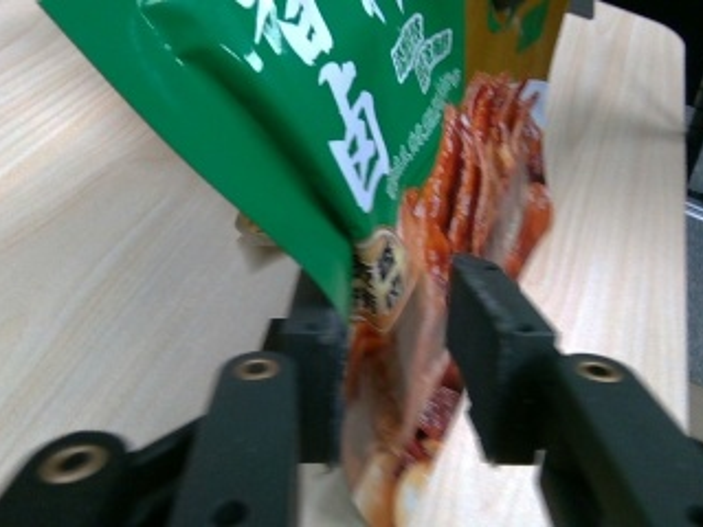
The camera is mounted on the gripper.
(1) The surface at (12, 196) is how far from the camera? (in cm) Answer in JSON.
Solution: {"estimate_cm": 19.2}
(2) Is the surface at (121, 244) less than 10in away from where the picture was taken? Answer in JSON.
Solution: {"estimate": true}
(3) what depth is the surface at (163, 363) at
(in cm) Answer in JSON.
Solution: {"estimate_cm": 16.4}
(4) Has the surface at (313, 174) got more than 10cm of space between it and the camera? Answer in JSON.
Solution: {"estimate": false}
